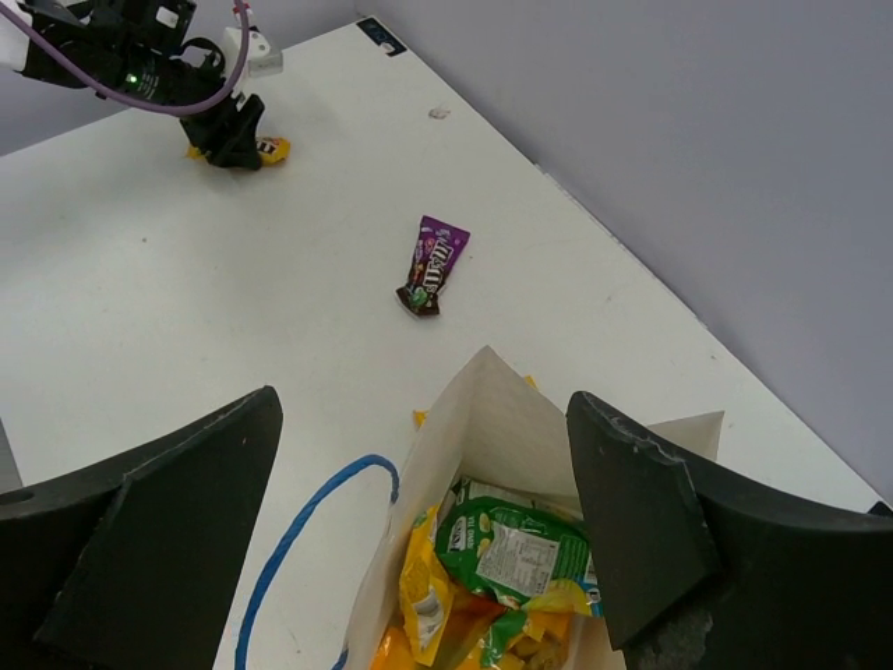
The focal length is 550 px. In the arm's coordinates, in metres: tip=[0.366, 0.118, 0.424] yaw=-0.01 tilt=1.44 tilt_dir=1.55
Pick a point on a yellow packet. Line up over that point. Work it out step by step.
Yellow packet: pixel (426, 589)
Spot straight below the gripper: (419, 564)
Gap right in the image ≈ 0.005 m
Gap up in the image ≈ -0.014 m
Image right, in the arm's axes = (cos(yaw), sin(yaw)) = (cos(-0.01), sin(-0.01)) = (1.000, -0.010)
Image up, in the arm's axes = (-sin(yaw), cos(yaw)) = (0.010, 1.000)
Move = gap right × image right + gap up × image up = 0.005 × (1.000, -0.010) + (-0.014) × (0.010, 1.000) = (0.005, -0.014) m
Target = tip + move = (0.366, 0.118) + (0.005, -0.014) = (0.371, 0.104) m
Length of the move = √(0.005² + (-0.014)²) = 0.015 m
Lined up before moving (within 0.02 m)? 0.015 < 0.02, so yes
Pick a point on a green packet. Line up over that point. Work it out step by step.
Green packet: pixel (509, 550)
Spot straight below the gripper: (419, 564)
Gap right in the image ≈ 0.074 m
Gap up in the image ≈ 0.024 m
Image right, in the arm's axes = (cos(yaw), sin(yaw)) = (cos(-0.01), sin(-0.01)) = (1.000, -0.010)
Image up, in the arm's axes = (-sin(yaw), cos(yaw)) = (0.010, 1.000)
Move = gap right × image right + gap up × image up = 0.074 × (1.000, -0.010) + 0.024 × (0.010, 1.000) = (0.074, 0.023) m
Target = tip + move = (0.366, 0.118) + (0.074, 0.023) = (0.440, 0.141) m
Length of the move = √(0.074² + 0.023²) = 0.077 m
Lined up before moving (within 0.02 m)? 0.077 ≥ 0.02, so no
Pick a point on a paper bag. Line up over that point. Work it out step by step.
Paper bag: pixel (519, 452)
Spot straight below the gripper: (419, 564)
Gap right in the image ≈ 0.070 m
Gap up in the image ≈ 0.076 m
Image right, in the arm's axes = (cos(yaw), sin(yaw)) = (cos(-0.01), sin(-0.01)) = (1.000, -0.010)
Image up, in the arm's axes = (-sin(yaw), cos(yaw)) = (0.010, 1.000)
Move = gap right × image right + gap up × image up = 0.070 × (1.000, -0.010) + 0.076 × (0.010, 1.000) = (0.071, 0.075) m
Target = tip + move = (0.366, 0.118) + (0.071, 0.075) = (0.437, 0.193) m
Length of the move = √(0.071² + 0.075²) = 0.103 m
Lined up before moving (within 0.02 m)? 0.103 ≥ 0.02, so no
